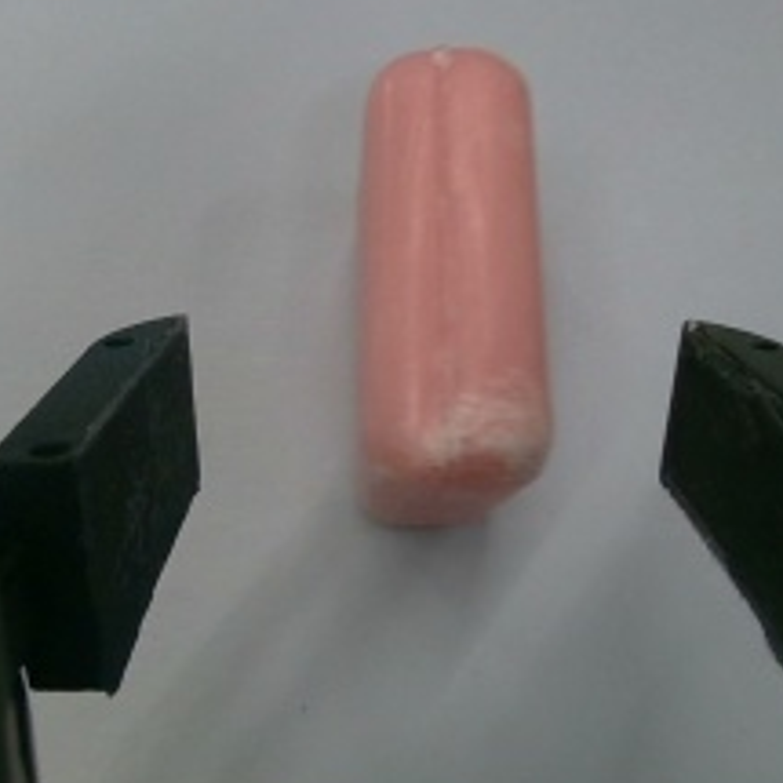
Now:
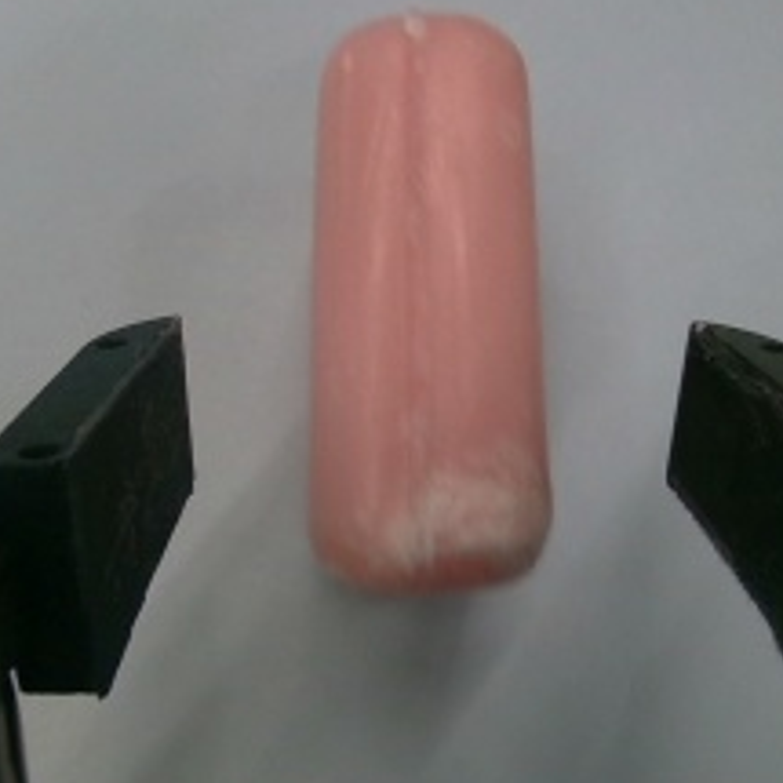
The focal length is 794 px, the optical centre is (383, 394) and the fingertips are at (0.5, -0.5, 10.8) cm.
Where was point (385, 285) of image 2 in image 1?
[421, 252]
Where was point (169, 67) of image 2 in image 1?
[227, 96]
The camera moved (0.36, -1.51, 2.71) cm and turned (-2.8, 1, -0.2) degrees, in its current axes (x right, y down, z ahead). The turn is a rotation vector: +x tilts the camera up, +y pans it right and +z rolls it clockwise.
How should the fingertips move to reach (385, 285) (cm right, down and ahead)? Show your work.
Match in image 1: (421, 252)
Lens distortion: small
Without the rotation = (421, 252) rotated by (2.8, -1, 0.2) degrees = (408, 212)
Disparity in y = 212 - 285 = -73 px
Pixels from centre = 212 - 394 = -182 px
Depth = (focal length * move down - pixels from centre * move ahead) / disparity = (794 * (-1.51) - (-182) * 2.71) / (-73) = (-1198.94 - (-493.22)) / (-73) = -705.72 / (-73) = 9.7 cm
Right of the camera = (x - centre x) * depth / focal length = (385 - 383) * 9.7 / 794 = 0.0 cm
Down from the camera = (y - centre y) * depth / focal length = (285 - 394) * 9.7 / 794 = -1.3 cm
From the fingertips = (right, down, depth) - fingertips = (0.0, -1.3, 9.7) - (0.5, -0.5, 10.8) = (-0.5, -0.8, -1.1) cm
Between the fingers? maybe
